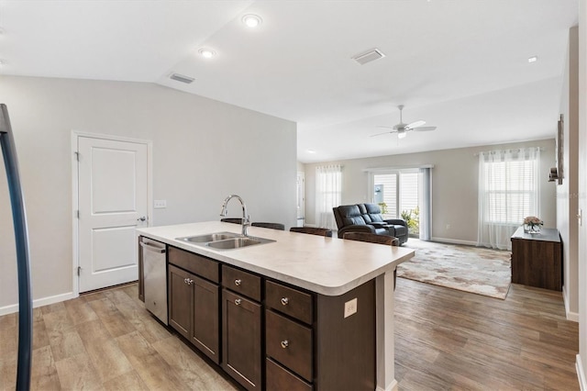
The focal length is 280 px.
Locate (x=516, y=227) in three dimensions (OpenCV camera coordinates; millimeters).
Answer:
(4939, 700, 6262)

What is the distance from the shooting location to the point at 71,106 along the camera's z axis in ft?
11.0

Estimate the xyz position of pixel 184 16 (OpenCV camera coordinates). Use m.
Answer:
(-0.92, -1.52, 2.40)

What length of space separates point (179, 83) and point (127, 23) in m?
1.64

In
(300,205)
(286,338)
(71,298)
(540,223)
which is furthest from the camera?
(300,205)

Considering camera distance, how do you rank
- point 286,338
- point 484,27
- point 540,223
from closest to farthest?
point 286,338, point 484,27, point 540,223

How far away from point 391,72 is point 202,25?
2342 millimetres

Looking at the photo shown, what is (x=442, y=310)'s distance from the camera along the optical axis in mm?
3037

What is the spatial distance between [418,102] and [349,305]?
4.52 m

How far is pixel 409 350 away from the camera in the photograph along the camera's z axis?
2.29 meters

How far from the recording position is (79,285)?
3461 millimetres

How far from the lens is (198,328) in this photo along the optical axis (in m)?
2.09

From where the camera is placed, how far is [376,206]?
299 inches

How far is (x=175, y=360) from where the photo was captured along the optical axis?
84.0 inches

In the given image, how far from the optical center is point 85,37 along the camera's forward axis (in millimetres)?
2510

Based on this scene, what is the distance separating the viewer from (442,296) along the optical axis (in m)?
3.43

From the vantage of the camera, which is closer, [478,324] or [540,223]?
[478,324]

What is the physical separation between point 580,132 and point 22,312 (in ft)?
9.99

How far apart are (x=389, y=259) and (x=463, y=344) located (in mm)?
1349

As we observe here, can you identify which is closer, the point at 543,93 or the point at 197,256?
the point at 197,256

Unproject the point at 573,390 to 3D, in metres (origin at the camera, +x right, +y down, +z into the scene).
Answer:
(1.80, 1.25, 1.82)

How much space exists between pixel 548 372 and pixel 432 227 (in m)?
5.84
